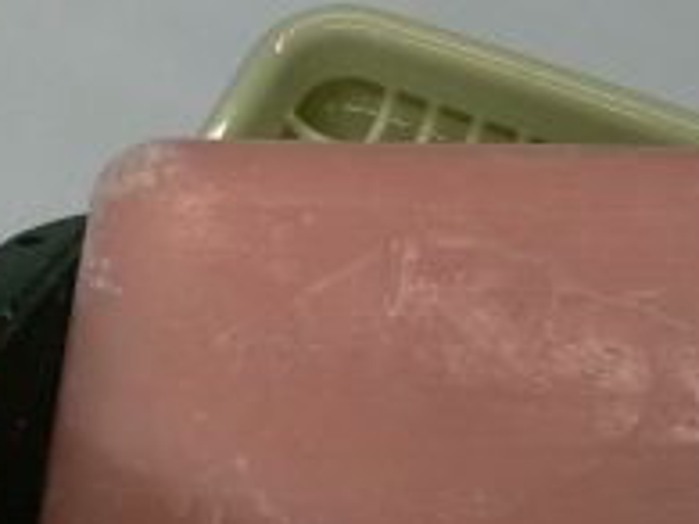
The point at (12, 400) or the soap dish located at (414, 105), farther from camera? the soap dish located at (414, 105)
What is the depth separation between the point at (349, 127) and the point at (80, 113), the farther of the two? 1.1 inches
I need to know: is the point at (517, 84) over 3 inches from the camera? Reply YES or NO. YES
